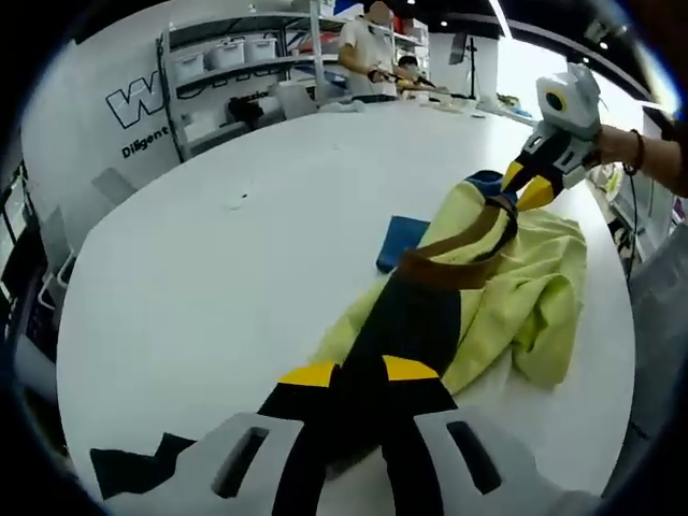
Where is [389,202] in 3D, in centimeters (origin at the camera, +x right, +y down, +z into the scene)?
(4.9, -6.8, 27.3)

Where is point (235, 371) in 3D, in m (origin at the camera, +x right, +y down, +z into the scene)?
(-0.080, 0.080, 0.132)

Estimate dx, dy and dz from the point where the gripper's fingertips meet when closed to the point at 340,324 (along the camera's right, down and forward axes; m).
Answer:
(-0.004, -0.005, 0.029)

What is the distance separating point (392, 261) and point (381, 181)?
17.1cm

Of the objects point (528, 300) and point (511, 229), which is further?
point (511, 229)

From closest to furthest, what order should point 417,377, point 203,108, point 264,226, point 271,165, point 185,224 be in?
point 417,377
point 264,226
point 185,224
point 271,165
point 203,108

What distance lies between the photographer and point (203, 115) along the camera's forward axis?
136.2 cm

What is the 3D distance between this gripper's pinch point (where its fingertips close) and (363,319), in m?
0.029

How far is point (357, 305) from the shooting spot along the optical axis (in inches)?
6.18

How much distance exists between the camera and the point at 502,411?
97 millimetres

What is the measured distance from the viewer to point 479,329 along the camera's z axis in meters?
0.124

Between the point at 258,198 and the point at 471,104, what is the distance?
179.1cm

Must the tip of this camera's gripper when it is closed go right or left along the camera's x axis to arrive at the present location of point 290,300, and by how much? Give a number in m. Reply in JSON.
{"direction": "left", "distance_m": 0.044}

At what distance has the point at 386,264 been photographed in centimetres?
18.8

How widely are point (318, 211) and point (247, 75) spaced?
272.7 cm

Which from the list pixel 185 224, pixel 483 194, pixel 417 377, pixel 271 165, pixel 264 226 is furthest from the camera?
pixel 271 165

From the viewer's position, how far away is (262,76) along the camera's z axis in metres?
1.903

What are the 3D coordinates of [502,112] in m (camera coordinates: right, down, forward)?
(2.115, -2.010, 2.133)

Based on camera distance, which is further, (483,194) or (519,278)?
(483,194)

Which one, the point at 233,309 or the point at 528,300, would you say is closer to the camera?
the point at 528,300

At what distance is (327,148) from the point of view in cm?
45.7

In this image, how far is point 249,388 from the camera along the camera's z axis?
0.124 m

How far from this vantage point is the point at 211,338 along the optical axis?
0.496ft

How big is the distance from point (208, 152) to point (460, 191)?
83.9cm

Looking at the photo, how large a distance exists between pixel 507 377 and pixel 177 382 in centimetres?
24.3

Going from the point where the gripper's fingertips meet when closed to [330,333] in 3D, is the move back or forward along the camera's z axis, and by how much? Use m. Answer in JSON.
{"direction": "forward", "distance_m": 0.025}

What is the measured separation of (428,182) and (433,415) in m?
0.315
